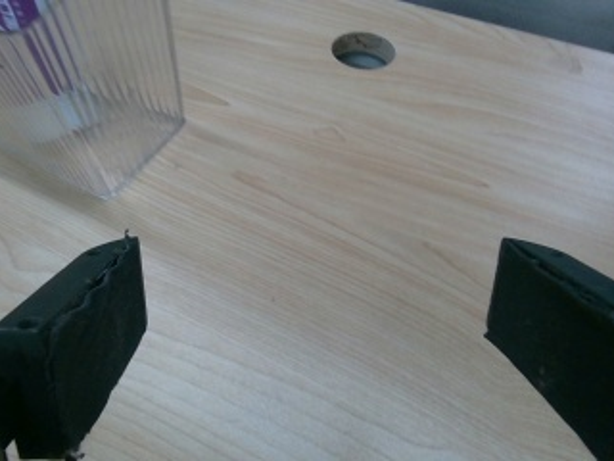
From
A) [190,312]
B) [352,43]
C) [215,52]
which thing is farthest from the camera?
[352,43]

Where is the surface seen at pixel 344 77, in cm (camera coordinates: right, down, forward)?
(2.7, -11.2, 30.9)

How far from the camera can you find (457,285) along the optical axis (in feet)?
0.722

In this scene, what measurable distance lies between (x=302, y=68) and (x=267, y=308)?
0.193 m

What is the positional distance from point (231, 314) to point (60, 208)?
0.120 m

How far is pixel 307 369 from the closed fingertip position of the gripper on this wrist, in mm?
95

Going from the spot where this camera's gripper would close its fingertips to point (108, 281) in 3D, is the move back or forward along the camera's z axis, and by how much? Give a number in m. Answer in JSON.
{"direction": "back", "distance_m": 0.038}

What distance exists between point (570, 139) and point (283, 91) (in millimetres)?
196

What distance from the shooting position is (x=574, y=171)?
0.888 ft

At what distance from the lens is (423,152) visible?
0.889 ft

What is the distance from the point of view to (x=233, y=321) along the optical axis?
7.88 inches

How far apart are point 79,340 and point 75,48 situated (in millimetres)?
152

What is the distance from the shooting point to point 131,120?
221mm

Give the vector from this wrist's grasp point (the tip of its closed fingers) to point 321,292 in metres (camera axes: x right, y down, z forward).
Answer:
(0.005, 0.023, 0.099)

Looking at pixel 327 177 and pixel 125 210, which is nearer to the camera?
pixel 125 210

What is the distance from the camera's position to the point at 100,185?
8.86 inches

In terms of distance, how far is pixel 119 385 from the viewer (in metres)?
0.180

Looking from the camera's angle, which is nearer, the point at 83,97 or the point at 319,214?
the point at 83,97

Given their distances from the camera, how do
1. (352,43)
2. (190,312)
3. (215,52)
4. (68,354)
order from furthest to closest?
1. (352,43)
2. (215,52)
3. (190,312)
4. (68,354)

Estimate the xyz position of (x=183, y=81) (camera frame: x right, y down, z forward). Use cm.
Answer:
(-9.0, -10.8, 29.6)

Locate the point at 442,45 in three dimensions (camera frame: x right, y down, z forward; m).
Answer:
(0.108, -0.148, 0.339)

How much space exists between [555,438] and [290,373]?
0.379 ft

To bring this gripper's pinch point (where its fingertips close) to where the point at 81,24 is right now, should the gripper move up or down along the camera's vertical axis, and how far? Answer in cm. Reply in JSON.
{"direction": "up", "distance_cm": 9.4}

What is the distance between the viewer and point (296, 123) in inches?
10.97

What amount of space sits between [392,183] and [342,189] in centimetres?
3.1

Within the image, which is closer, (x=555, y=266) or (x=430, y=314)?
(x=555, y=266)

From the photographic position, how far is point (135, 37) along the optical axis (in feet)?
0.646
